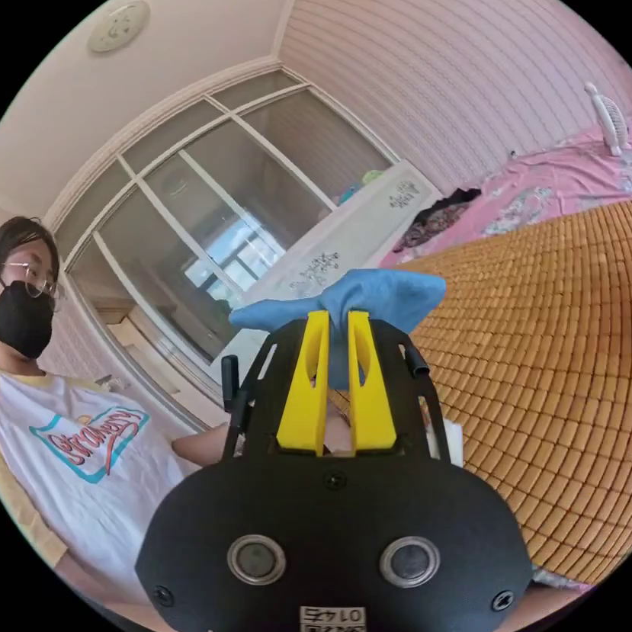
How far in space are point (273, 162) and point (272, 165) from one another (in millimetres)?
32

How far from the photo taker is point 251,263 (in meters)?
1.441

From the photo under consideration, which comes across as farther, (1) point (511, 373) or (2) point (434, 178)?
(2) point (434, 178)

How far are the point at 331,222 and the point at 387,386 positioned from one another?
1.489m

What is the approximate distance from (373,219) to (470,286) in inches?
43.84

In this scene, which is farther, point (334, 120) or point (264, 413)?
point (334, 120)

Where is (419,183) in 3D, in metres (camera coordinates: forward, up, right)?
(1.528, 1.173, 0.899)

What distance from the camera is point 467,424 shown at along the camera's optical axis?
0.277m

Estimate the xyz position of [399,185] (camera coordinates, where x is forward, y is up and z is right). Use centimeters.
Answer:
(149.5, 108.6, 68.3)

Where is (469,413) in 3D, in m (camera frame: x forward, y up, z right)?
(0.288, -0.172, 0.263)

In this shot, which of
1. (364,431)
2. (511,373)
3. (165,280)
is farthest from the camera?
(165,280)

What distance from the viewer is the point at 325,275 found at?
54.46 inches

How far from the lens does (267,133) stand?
143.1cm

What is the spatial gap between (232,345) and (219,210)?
0.974 m

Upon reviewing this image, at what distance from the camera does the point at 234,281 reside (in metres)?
1.408

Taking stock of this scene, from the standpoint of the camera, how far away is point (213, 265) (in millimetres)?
1373

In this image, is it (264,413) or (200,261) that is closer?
(264,413)

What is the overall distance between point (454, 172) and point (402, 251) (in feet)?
3.232

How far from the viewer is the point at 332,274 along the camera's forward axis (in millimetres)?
1389

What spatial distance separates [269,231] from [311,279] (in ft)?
1.652

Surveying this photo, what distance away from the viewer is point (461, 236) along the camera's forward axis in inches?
31.48

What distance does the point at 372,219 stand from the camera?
4.753 ft

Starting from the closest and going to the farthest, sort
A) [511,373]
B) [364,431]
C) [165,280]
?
[364,431]
[511,373]
[165,280]
